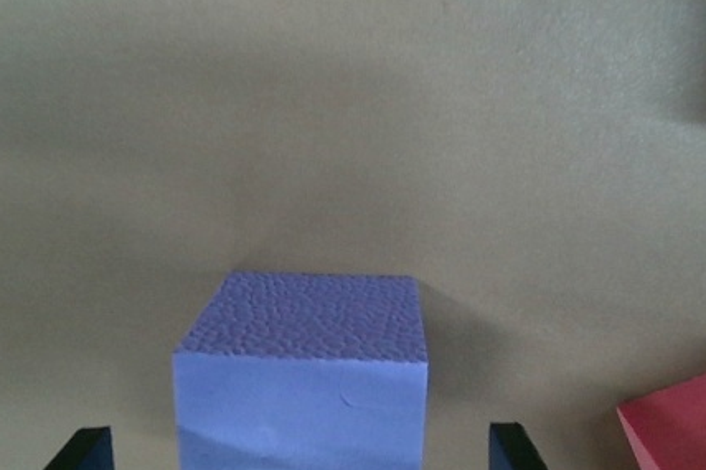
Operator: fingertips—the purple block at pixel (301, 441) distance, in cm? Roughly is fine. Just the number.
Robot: 2
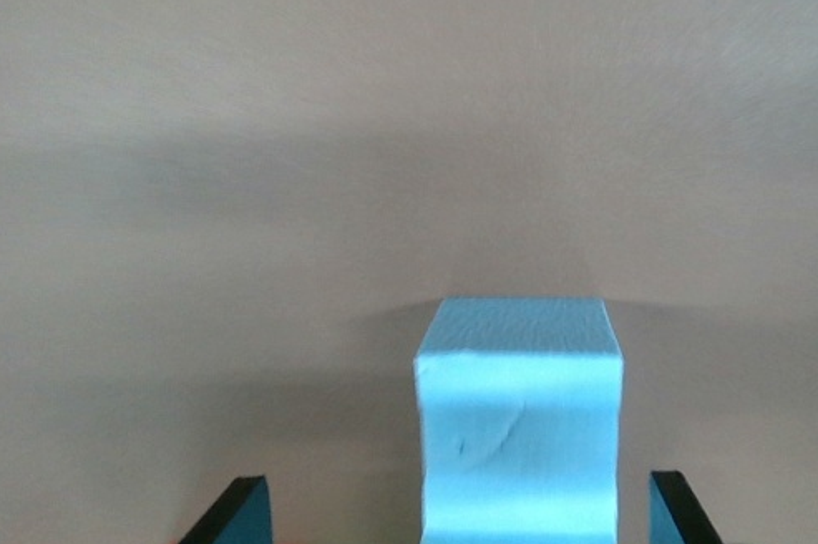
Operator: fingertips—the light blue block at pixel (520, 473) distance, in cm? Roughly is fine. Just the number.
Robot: 3
